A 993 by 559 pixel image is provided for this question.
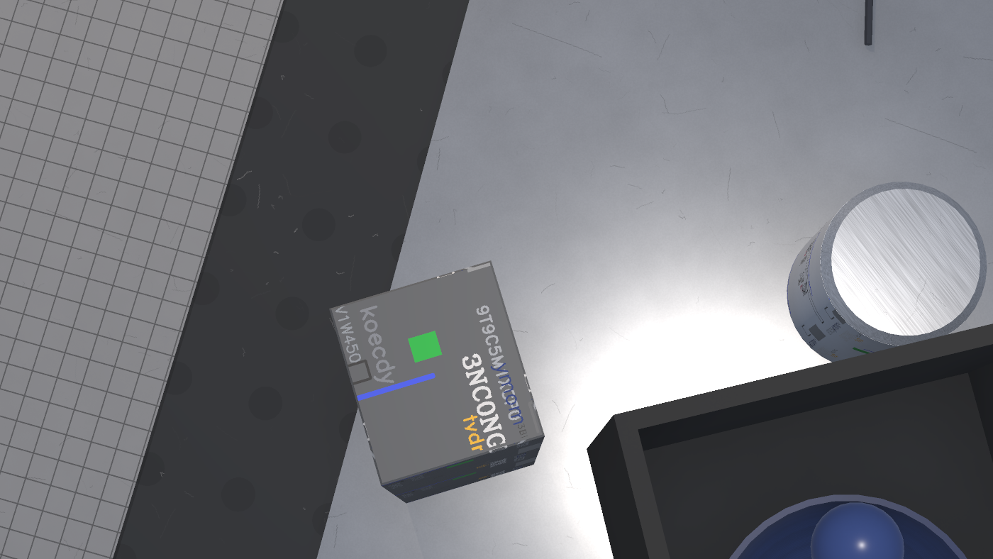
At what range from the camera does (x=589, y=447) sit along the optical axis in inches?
36.86

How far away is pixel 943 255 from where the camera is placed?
2.822 feet

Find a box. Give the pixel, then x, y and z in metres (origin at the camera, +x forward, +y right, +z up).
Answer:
[439, 383], at (0.746, -0.022, -0.040)

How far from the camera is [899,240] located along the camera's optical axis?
86.1cm

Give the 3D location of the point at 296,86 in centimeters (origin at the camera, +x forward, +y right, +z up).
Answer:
(98.5, -10.1, 9.8)

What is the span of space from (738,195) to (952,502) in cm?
18.4

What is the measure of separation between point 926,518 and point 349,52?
1.204ft

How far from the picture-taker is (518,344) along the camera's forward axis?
96.5 cm

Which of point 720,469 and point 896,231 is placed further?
point 720,469

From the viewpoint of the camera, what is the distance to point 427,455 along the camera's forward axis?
29.22 inches

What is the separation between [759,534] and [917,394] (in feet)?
0.385

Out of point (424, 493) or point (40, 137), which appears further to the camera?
point (40, 137)

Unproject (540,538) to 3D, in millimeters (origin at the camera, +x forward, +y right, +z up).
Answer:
(951, 22, -127)

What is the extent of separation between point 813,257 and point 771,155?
108 millimetres

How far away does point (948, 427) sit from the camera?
0.956 m

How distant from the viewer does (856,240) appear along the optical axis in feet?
2.825

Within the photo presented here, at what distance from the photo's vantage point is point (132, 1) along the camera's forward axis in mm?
1736
